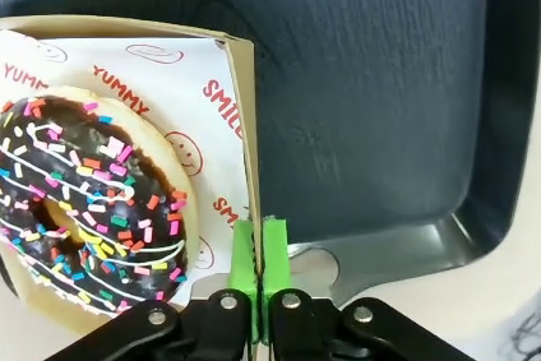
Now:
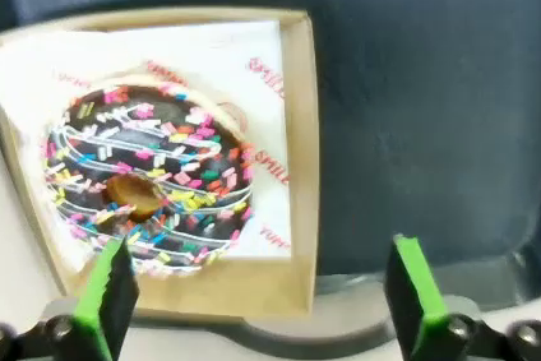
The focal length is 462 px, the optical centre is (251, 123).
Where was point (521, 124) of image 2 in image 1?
[451, 91]
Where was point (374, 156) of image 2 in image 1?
[314, 124]
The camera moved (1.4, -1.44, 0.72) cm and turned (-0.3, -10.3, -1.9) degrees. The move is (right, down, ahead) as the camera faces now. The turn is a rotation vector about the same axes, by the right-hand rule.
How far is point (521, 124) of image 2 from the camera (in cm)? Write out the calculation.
Match in image 1: (451, 91)
Lens distortion: too large to triangulate
Depth by eye ≈ 19.9 cm
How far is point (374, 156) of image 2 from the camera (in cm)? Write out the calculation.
Match in image 1: (314, 124)
Lens distortion: small
Corrected for the turn = (314, 124) rotated by (0.3, 10.3, 1.9) degrees = (402, 125)
Parallax in y = 125 − 156 = -31 px
Pixels from centre = 125 − 123 = 2 px
Depth = (focal length × move down − pixels from centre × move ahead) / parallax = (462 × (-1.44) − 2 × 0.72) / (-31) = (-665.28 − 1.44) / (-31) = -666.72 / (-31) = 21.5 cm
